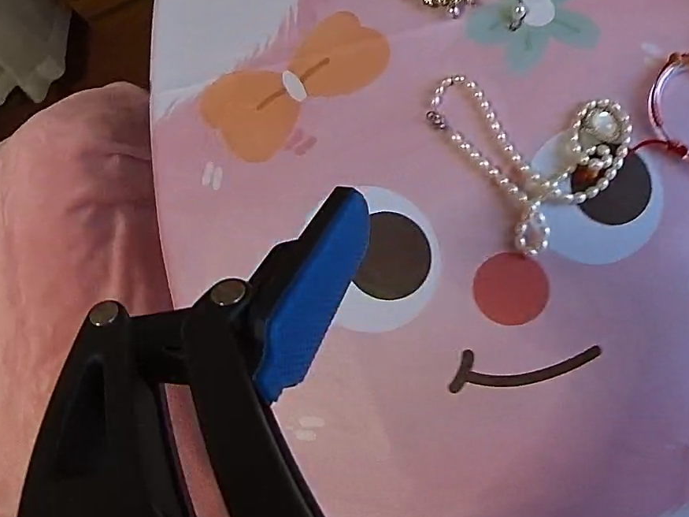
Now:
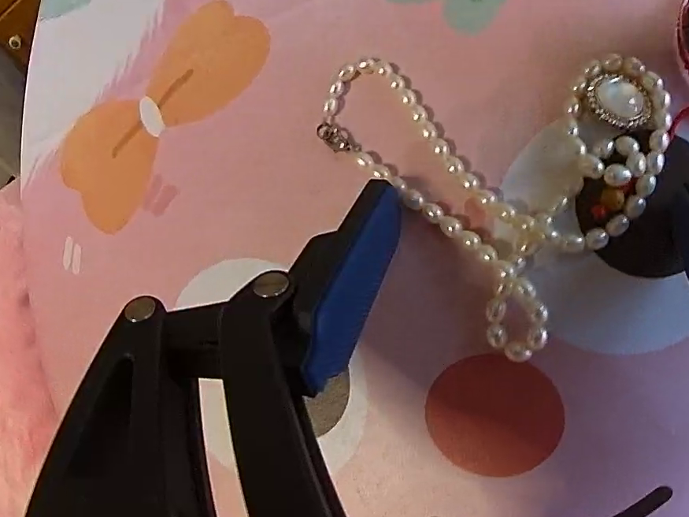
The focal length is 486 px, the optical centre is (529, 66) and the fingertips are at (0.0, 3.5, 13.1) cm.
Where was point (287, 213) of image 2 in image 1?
[402, 162]
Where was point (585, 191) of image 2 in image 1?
[576, 171]
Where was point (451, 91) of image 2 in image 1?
[508, 104]
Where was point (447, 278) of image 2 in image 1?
[496, 208]
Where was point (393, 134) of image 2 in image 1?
[472, 124]
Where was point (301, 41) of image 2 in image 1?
[413, 55]
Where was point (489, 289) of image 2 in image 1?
[519, 216]
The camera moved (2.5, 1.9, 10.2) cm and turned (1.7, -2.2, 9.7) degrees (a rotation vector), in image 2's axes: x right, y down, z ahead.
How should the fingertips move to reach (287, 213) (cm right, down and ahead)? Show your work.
Same point in image 1: (402, 162)
Lens distortion: too large to triangulate
Depth: about 12.1 cm
Right of the camera: about -6.9 cm
Down from the camera: about 4.2 cm
From the fingertips = (right, down, depth) - fingertips = (-6.9, 4.2, 12.1) - (0.0, 3.5, 13.1) = (-6.9, 0.7, -1.0) cm
Between the fingers? no
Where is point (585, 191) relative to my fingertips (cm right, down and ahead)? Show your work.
Same point in image 1: (576, 171)
Lens distortion: small
Corrected for the turn = (576, 171) rotated by (-1.7, 2.2, -9.7) degrees = (614, 176)
Shift in x = 614 - 585 = 29 px
Pixels from centre = 614 - 529 = 85 px
Depth = (focal length * move right - pixels from centre * move ahead) / shift = (486 * 2.5 - 85 * 10.2) / 29 = (1215 - 867) / 29 = 348 / 29 = 12.0 cm
Right of the camera = (x - centre x) * depth / focal length = (585 - 529) * 12.0 / 486 = 1.4 cm
Down from the camera = (y - centre y) * depth / focal length = (191 - 66) * 12.0 / 486 = 3.1 cm
From the fingertips = (right, down, depth) - fingertips = (1.4, 3.1, 12.0) - (0.0, 3.5, 13.1) = (1.4, -0.4, -1.1) cm
Between the fingers? yes
